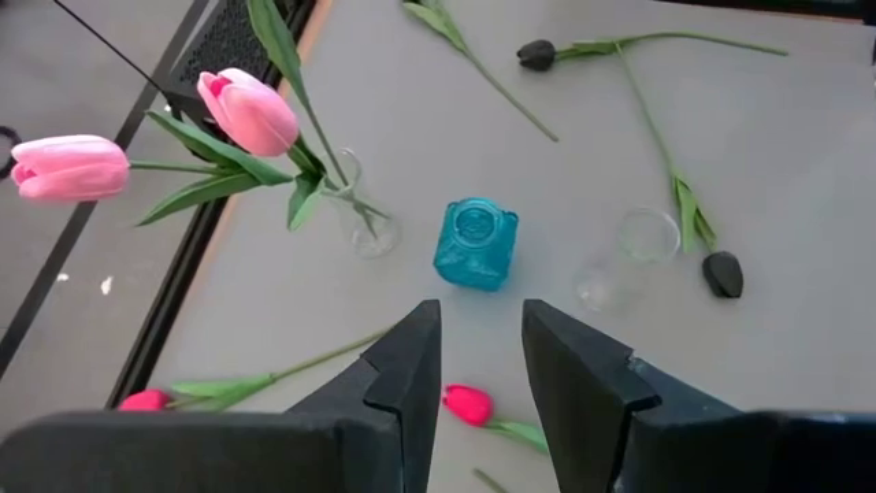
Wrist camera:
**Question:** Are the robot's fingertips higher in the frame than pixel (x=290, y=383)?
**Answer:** Yes.

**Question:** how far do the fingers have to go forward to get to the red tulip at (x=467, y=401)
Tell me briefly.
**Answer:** Approx. 23.7 centimetres.

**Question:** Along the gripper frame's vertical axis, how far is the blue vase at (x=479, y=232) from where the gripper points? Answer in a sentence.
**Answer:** In the gripper frame, the vertical correction needed to align with the blue vase at (x=479, y=232) is 5.4 centimetres down.

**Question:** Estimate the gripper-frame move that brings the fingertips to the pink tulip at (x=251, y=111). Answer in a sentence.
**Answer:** Shift 9.0 centimetres to the left, 4.7 centimetres up and 9.5 centimetres forward.

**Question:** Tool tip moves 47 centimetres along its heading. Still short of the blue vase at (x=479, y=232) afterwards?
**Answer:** No.

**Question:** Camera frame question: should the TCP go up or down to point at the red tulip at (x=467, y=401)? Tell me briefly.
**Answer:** In the picture, down.

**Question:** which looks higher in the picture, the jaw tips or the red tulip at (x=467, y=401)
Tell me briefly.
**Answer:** The jaw tips are higher in the picture.

